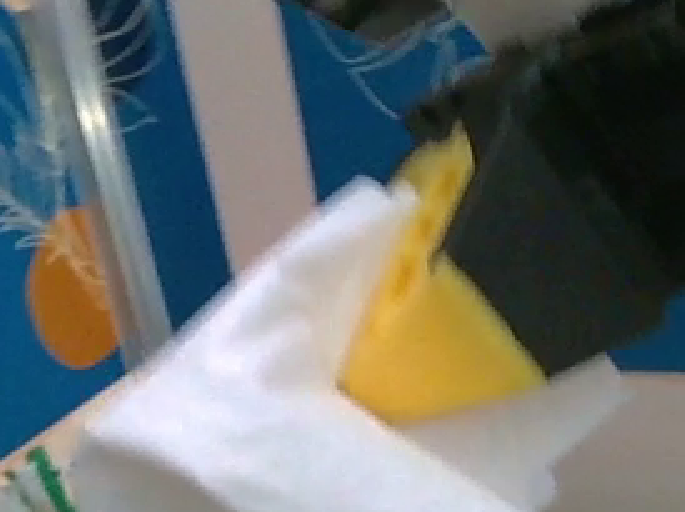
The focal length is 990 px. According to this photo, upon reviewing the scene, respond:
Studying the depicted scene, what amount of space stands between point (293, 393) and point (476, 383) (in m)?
0.041

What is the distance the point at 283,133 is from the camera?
0.903 metres

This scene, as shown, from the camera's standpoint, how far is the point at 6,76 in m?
0.908

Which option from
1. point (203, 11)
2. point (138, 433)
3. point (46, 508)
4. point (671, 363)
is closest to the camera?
point (138, 433)

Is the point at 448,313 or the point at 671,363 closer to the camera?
the point at 448,313

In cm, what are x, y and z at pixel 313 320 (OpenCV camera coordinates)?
(-0.6, 1.4, 20.4)

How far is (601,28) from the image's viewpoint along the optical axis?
21.8cm

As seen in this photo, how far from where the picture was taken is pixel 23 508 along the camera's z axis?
58.5cm

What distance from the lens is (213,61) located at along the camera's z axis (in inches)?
35.85

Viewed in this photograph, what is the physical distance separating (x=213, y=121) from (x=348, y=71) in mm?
152

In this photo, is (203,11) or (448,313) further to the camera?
(203,11)

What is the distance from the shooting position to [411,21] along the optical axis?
0.233m

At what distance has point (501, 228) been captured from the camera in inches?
8.06

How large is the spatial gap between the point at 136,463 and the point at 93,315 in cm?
85.1

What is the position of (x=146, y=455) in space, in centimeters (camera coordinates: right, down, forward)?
(-3.5, 3.5, 17.0)

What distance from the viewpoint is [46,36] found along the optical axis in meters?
0.948

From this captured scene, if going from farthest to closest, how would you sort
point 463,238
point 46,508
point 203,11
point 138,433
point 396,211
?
point 203,11
point 46,508
point 396,211
point 463,238
point 138,433

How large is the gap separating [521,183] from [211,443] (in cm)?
8.4

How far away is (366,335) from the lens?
210mm

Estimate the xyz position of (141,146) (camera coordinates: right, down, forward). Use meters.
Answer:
(-0.202, -0.110, 0.978)

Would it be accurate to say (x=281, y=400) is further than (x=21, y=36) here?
No

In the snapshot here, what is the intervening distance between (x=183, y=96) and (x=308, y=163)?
0.143 metres
